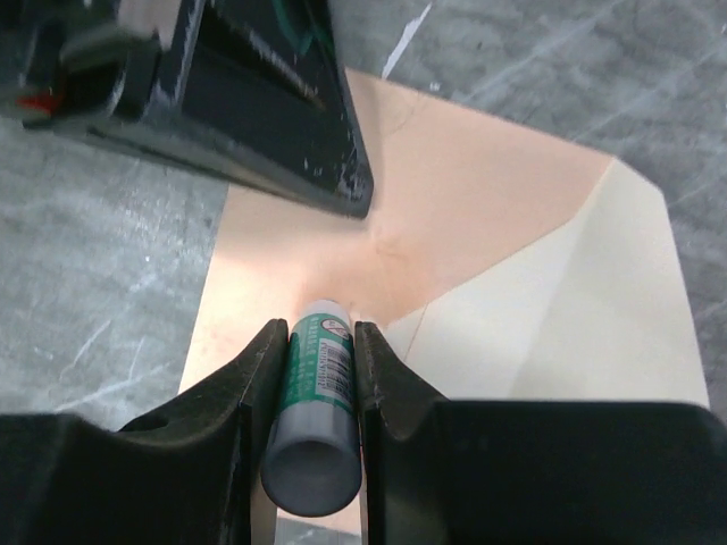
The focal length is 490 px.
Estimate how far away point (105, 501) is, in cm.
4.2
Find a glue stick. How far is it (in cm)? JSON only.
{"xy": [312, 464], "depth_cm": 9.6}
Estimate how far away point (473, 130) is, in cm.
15.0
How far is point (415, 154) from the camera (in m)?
0.152
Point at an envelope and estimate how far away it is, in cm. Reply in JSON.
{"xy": [507, 263], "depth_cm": 16.1}
